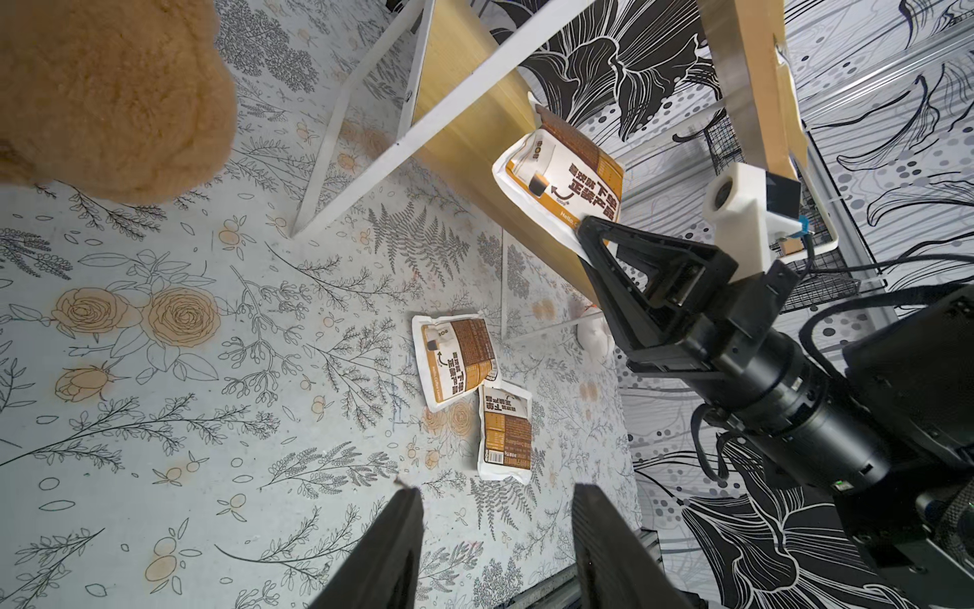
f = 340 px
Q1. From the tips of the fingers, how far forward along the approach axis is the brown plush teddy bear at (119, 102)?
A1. The brown plush teddy bear at (119, 102) is 132 mm ahead.

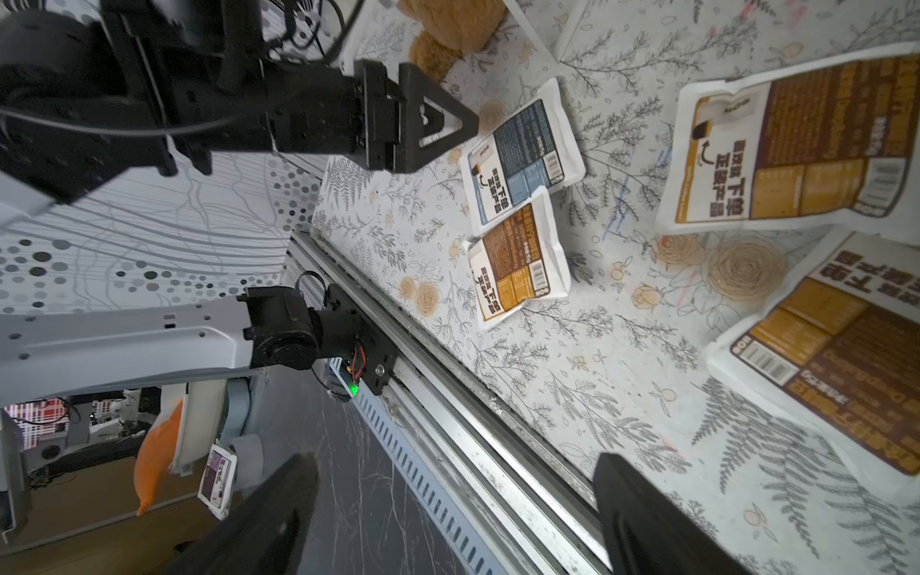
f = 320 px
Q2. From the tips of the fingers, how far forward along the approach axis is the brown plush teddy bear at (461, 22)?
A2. The brown plush teddy bear at (461, 22) is 331 mm ahead.

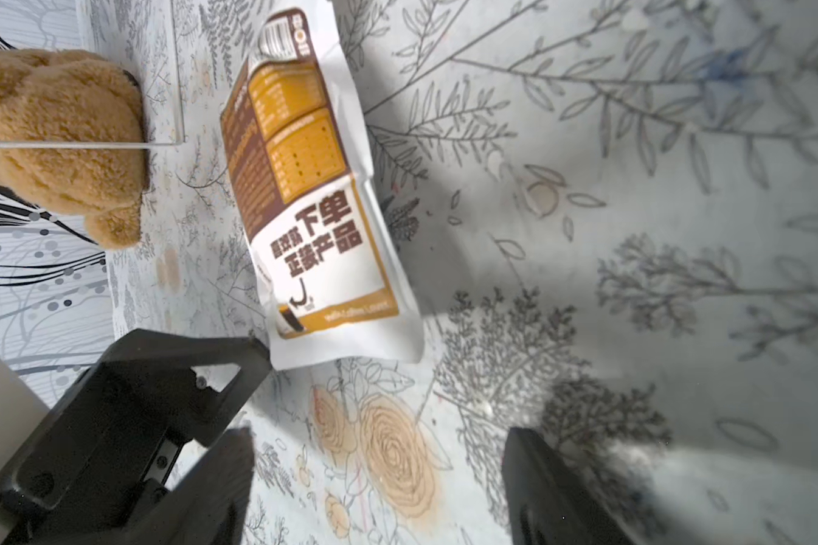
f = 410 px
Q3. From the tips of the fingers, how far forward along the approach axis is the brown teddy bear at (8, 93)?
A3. The brown teddy bear at (8, 93) is 241 mm ahead.

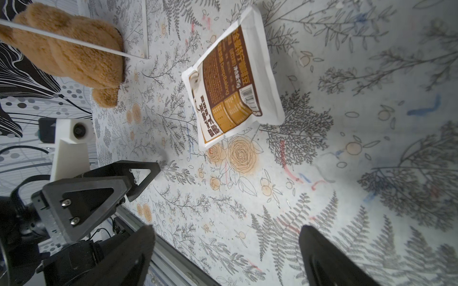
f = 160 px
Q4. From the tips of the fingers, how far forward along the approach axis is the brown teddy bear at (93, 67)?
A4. The brown teddy bear at (93, 67) is 247 mm ahead.

